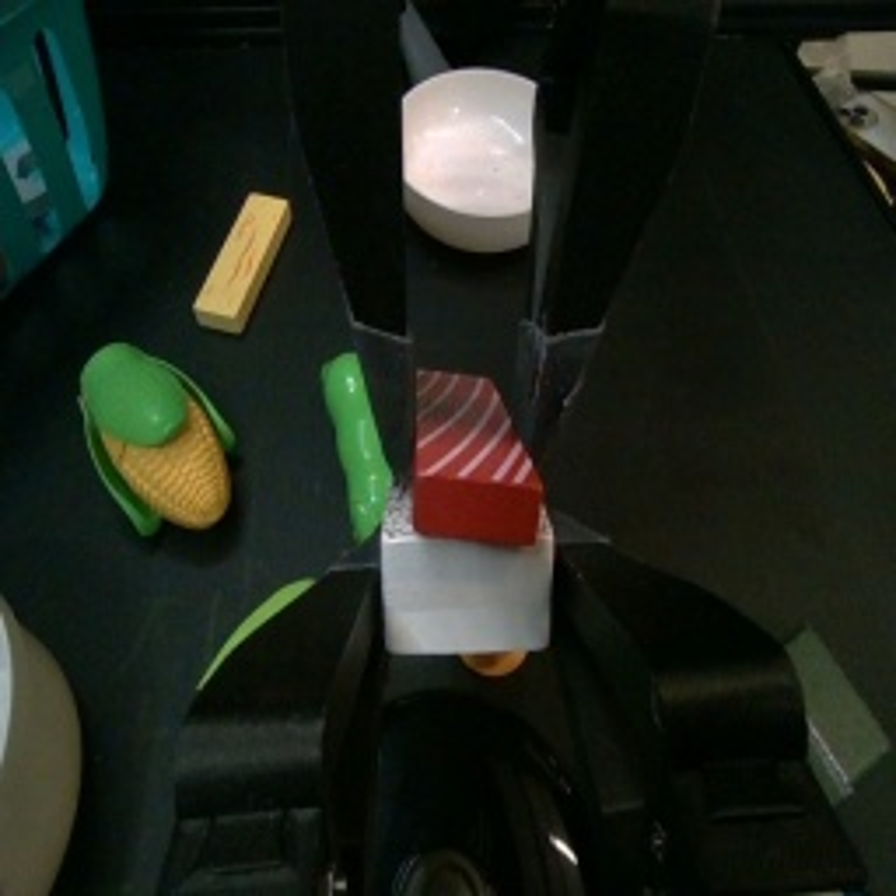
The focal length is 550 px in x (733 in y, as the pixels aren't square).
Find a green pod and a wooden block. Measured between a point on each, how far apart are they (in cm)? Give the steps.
Green pod: at (358, 446), depth ≈ 23.4 cm
Wooden block: at (243, 257), depth ≈ 30.2 cm
Gap across the image ≈ 10.9 cm
Depth gap = 30.2 - 23.4 = 6.8 cm
Straight-line distance = √(gap across the image² + depth gap²) = √(10.9² + 6.8²) = 12.8 cm
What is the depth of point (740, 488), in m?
0.262
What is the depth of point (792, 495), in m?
0.261
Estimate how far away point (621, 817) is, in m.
0.100
